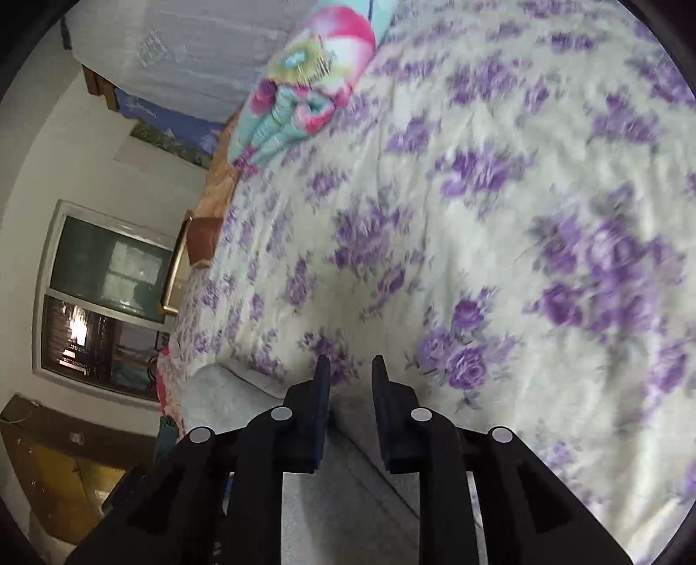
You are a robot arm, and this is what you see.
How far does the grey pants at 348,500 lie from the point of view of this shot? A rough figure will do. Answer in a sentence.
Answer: The depth is 102 millimetres.
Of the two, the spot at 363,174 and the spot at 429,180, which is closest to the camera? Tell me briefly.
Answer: the spot at 429,180
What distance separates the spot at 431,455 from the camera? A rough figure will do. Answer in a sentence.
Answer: It's 60 millimetres away.
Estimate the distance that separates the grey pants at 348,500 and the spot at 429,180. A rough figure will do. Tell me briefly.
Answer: 190 millimetres
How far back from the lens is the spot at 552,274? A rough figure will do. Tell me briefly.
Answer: About 90 millimetres.
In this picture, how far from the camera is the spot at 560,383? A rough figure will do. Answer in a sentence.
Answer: I'd say 77 millimetres.
